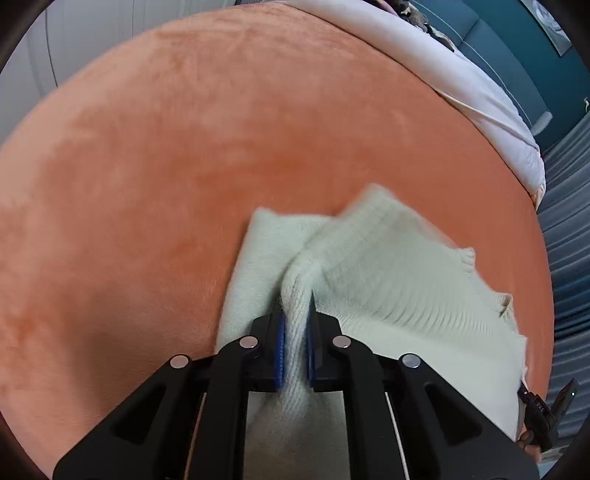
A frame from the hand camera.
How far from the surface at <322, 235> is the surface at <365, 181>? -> 8.8 centimetres
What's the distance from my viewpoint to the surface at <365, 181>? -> 19.8 centimetres
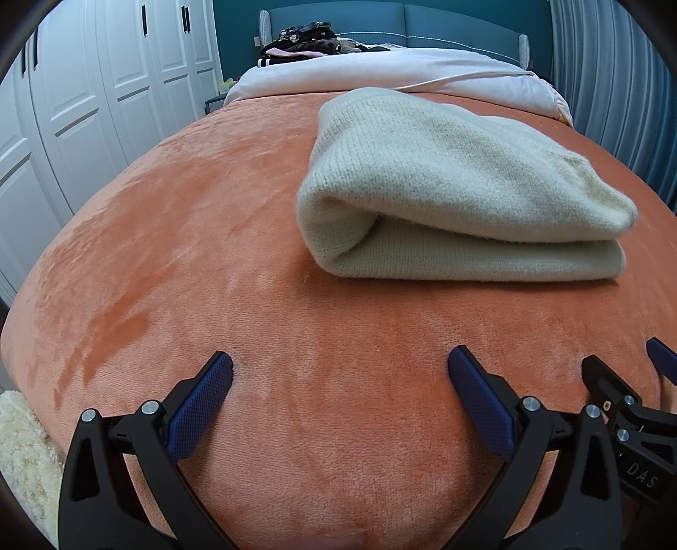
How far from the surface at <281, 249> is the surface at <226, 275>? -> 3.7 centimetres
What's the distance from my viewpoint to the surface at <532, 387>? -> 8.6 centimetres
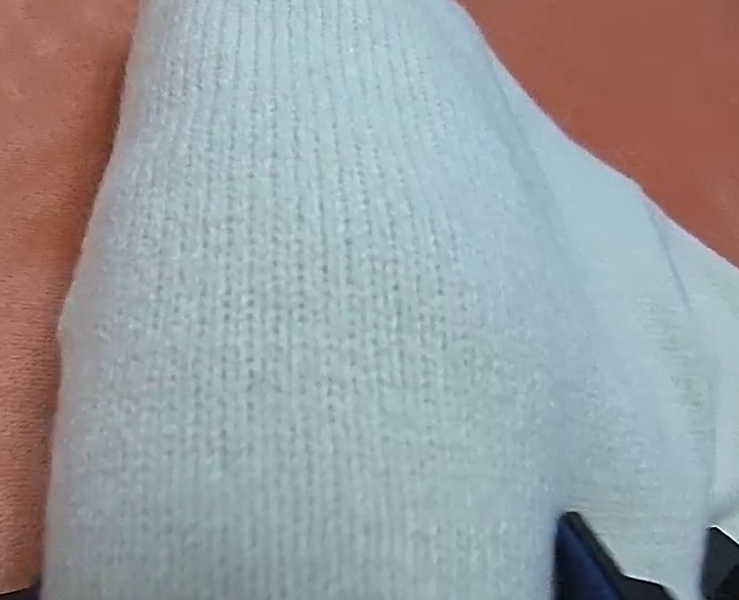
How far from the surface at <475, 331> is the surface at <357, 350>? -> 2.2 centimetres
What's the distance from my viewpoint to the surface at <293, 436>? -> 8.6 centimetres
